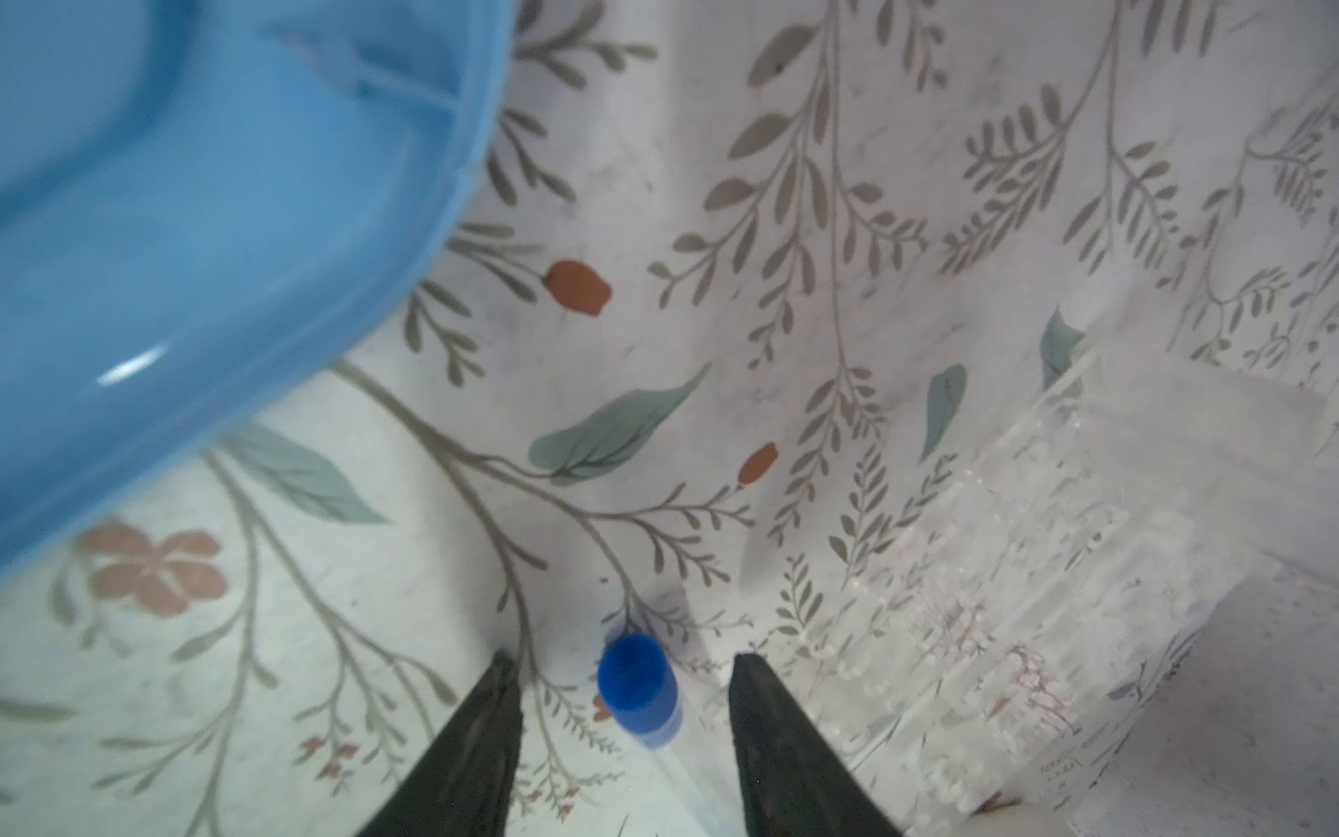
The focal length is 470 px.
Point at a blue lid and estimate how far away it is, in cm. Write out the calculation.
Location: (639, 687)
Edge pixels: (603, 699), (671, 670)
Span in pixels = sqrt((671 - 603)^2 + (699 - 670)^2) = 74 px
True span ≈ 1.5 cm
Distance = focal length * true span / span in pixels = 470 * 1.5 / 74 = 9.5 cm
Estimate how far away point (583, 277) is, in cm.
6.8
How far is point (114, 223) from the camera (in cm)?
4.4
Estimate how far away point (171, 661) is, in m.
0.071
